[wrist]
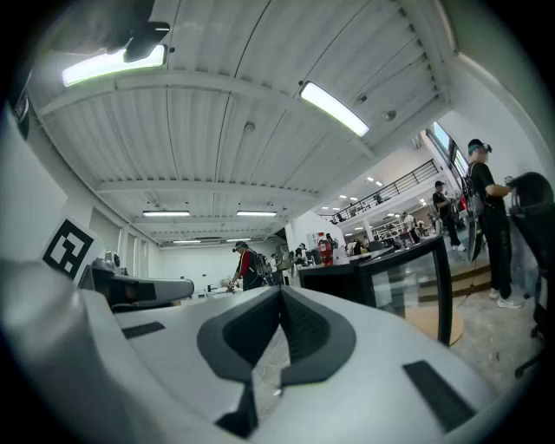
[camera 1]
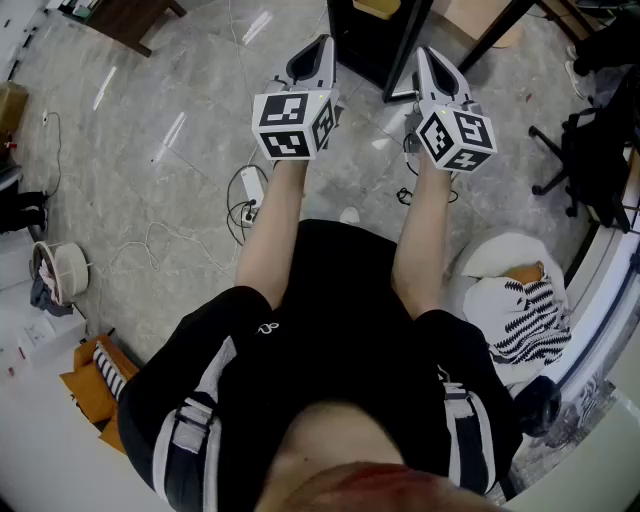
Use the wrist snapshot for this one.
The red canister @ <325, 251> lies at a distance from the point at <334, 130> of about 2.0 metres.
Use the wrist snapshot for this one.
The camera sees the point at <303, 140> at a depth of 2.0 metres.
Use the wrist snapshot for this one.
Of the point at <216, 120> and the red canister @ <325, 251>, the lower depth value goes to the red canister @ <325, 251>.
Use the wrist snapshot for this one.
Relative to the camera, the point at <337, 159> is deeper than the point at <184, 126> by 1.3 metres.
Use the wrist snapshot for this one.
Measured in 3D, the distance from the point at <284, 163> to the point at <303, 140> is 0.6 metres.
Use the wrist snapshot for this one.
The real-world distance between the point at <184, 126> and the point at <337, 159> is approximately 2.8 metres.
